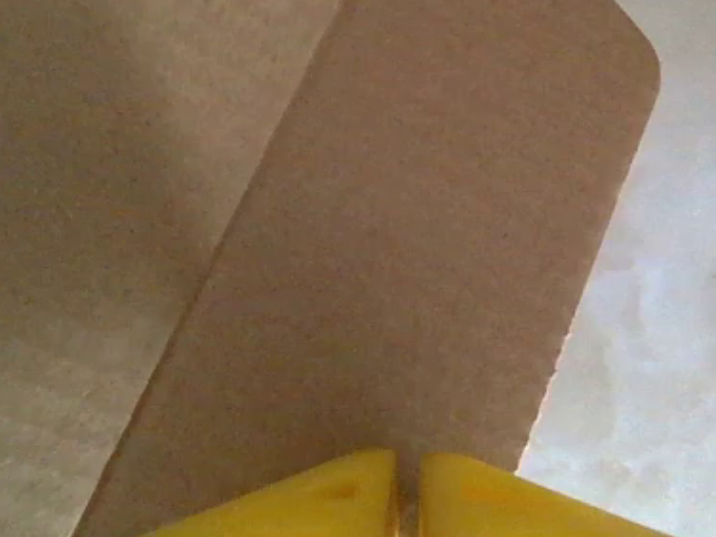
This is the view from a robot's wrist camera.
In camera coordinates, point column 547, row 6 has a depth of 11.7 cm.
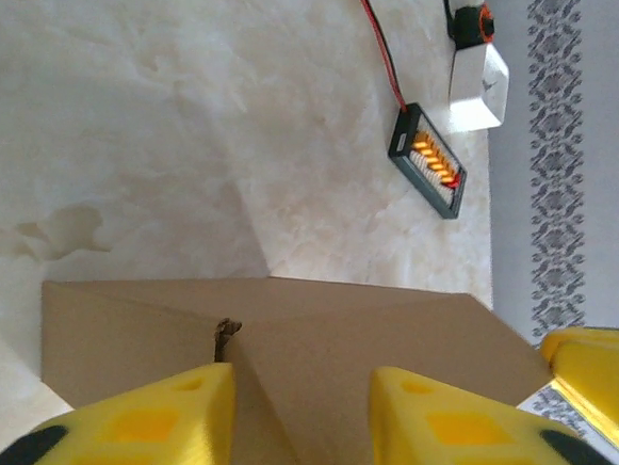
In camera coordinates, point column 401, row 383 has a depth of 8.1 cm.
